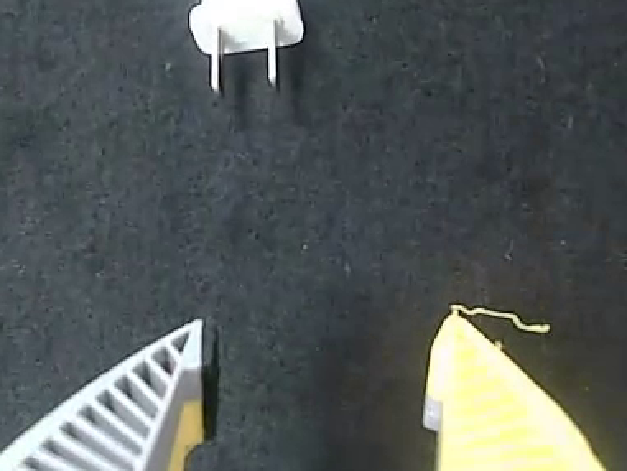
1. I'd like the distance from the camera to the surface at (43,247).
The surface at (43,247) is at a depth of 163 millimetres.
2. Between the surface at (153,470) and the surface at (185,173), what's closest to the camera?
Looking at the surface at (153,470) and the surface at (185,173), what sits nearer the lens is the surface at (153,470).
3. what depth is the surface at (69,2) at
Looking through the camera, the surface at (69,2) is about 178 millimetres away.
4. Depth of the surface at (563,399) from the viewer?
The camera is separated from the surface at (563,399) by 146 millimetres.
5. Is the surface at (364,153) more distant from the camera than 84 millimetres? Reply YES or NO.
YES.
6. What's the camera depth reading for the surface at (173,173)?
From the viewpoint of this photo, the surface at (173,173) is 164 millimetres away.
